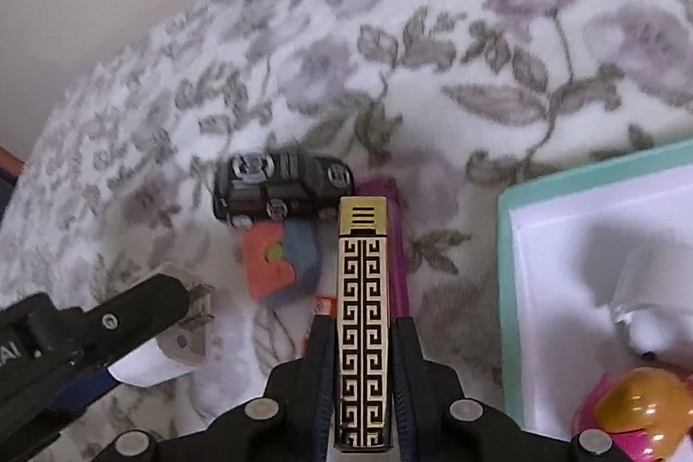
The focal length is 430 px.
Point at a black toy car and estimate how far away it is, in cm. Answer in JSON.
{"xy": [281, 180], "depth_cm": 19.6}
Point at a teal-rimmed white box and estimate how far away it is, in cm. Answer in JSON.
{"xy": [509, 283], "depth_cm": 14.1}
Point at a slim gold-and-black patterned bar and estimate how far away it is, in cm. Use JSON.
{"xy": [364, 325], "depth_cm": 11.7}
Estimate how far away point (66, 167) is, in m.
0.486
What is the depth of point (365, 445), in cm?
10.1
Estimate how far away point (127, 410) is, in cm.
24.0
